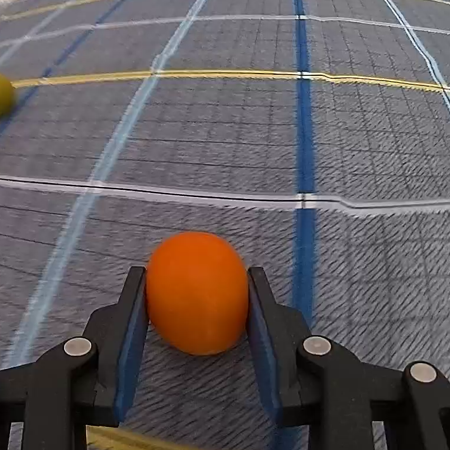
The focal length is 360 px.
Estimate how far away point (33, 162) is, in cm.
20.4
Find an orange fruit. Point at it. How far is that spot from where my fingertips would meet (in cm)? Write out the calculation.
Where the fingertips would meet: at (199, 285), depth ≈ 12.9 cm
Orange fruit: at (197, 292), depth ≈ 9.8 cm
Forward = object depth − fingertip depth = 9.8 − 12.9 = -3.1 cm
Right of the fingertips ≈ -0.1 cm
Down from the fingertips ≈ -0.7 cm
Straight-line distance = √(forward² + right² + down²) = √((-3.1)² + (-0.1)² + (-0.7)²) = 3.2 cm
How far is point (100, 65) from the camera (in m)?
0.278
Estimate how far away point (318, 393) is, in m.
0.064
